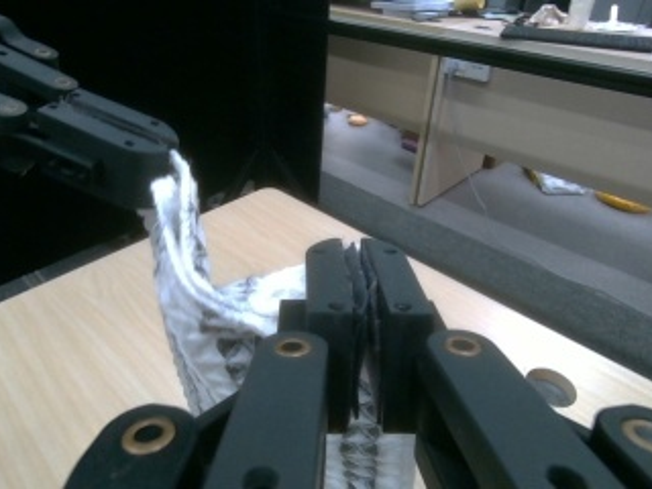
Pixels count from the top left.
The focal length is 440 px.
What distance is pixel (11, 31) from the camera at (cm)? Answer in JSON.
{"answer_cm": 16.0}
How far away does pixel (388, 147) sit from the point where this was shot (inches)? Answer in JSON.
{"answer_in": 96.0}
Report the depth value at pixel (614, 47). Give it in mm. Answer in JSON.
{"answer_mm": 1385}
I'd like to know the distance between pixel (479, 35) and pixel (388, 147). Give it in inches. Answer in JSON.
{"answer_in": 41.9}
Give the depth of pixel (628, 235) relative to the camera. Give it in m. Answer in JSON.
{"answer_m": 1.826}
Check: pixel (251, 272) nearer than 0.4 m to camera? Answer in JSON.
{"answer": false}
